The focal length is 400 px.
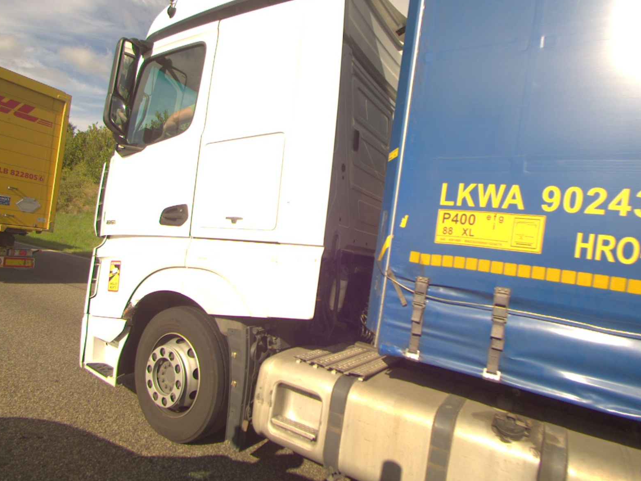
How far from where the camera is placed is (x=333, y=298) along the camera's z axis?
8.32 feet

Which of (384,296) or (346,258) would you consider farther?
(346,258)

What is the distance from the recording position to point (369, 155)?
3.37 m

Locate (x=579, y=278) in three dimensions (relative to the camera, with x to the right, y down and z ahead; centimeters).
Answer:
(108, 15, 169)

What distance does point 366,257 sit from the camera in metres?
3.54

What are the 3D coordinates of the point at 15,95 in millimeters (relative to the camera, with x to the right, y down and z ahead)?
(-5899, -2699, 7831)

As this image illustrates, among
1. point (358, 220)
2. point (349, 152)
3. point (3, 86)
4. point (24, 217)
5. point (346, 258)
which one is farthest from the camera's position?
point (24, 217)

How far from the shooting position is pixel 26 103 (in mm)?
8001

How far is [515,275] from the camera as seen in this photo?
2.12 meters

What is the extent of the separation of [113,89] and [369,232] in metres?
2.26

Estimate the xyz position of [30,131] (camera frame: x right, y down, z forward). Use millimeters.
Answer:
(-5812, -2105, 8118)

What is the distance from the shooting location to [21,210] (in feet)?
26.6

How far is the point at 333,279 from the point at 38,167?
833 centimetres

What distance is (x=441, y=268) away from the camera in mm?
1894

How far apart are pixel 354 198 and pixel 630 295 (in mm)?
1902

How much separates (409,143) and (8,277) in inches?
378

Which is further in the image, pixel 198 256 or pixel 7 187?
pixel 7 187

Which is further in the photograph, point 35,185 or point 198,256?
point 35,185

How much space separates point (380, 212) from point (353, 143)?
0.79 metres

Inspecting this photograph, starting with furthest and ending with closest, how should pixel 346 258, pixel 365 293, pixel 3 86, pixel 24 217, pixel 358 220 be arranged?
1. pixel 24 217
2. pixel 3 86
3. pixel 365 293
4. pixel 358 220
5. pixel 346 258

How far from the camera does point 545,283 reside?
1.71 m

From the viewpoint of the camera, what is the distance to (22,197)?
26.6ft

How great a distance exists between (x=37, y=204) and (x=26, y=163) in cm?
81
